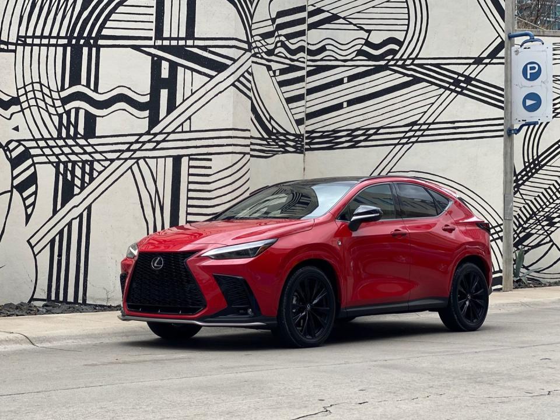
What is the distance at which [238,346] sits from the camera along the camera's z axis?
936 cm

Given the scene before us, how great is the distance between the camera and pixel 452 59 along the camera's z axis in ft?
54.6

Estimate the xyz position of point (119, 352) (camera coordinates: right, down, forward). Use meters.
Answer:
(-1.62, 1.43, 8.97)

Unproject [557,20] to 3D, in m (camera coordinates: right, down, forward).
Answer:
(11.48, -7.84, 36.91)

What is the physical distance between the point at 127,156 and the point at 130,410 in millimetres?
7771

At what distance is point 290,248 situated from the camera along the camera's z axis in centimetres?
869

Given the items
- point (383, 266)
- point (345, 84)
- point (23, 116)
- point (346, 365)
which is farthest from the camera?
point (345, 84)

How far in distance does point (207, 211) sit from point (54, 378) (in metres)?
6.30

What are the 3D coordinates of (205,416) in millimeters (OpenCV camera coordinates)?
(-476, 1313, 5660)

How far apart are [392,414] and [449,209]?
5304 millimetres

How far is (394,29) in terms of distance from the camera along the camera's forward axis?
16.6 meters

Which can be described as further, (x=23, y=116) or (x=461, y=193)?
(x=461, y=193)

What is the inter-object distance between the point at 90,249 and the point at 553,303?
25.7 ft

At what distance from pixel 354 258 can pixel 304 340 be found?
1065mm

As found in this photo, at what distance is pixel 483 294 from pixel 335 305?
106 inches

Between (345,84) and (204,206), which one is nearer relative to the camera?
(204,206)

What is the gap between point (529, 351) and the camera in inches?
353

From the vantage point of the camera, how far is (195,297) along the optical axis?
27.9 feet

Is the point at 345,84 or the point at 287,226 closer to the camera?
the point at 287,226

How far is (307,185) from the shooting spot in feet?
33.0

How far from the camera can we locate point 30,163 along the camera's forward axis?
13.1 m

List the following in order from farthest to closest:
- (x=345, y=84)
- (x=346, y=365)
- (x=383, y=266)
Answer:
(x=345, y=84), (x=383, y=266), (x=346, y=365)

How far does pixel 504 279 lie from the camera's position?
16719 mm
